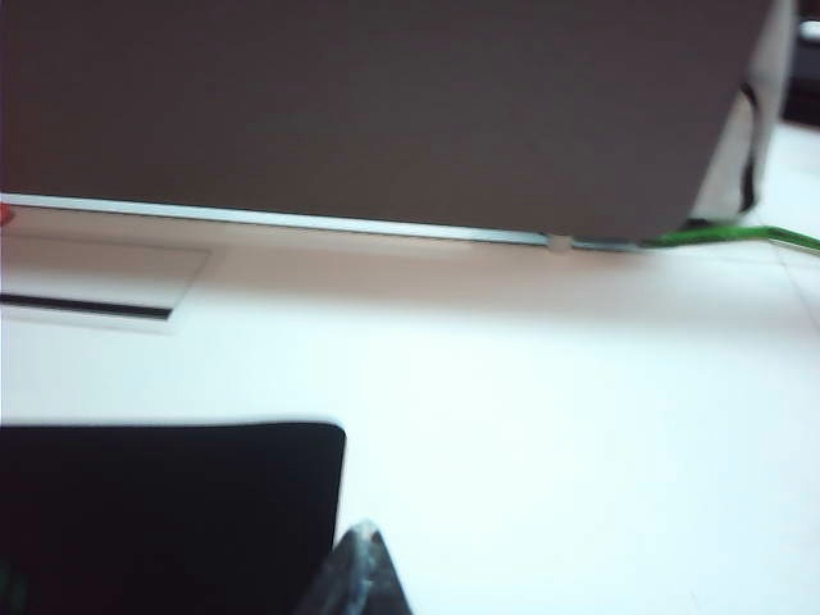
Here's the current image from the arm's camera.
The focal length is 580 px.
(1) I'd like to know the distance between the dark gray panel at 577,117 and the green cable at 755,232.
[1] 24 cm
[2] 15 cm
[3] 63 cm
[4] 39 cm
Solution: [1] 24 cm
